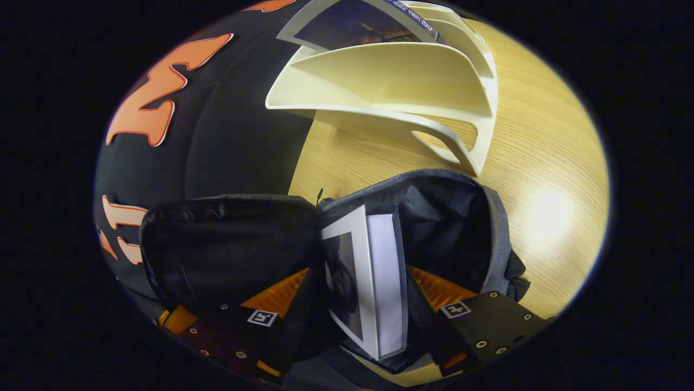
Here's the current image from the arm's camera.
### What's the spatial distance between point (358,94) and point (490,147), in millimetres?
Approx. 235 mm.

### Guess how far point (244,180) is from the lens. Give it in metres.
Approx. 0.444 m.

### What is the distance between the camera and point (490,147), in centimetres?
Approx. 16.0 cm.

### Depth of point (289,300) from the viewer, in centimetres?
Approx. 8.6 cm.

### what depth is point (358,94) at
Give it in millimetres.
Approx. 256 mm.

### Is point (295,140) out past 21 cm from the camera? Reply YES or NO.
YES.

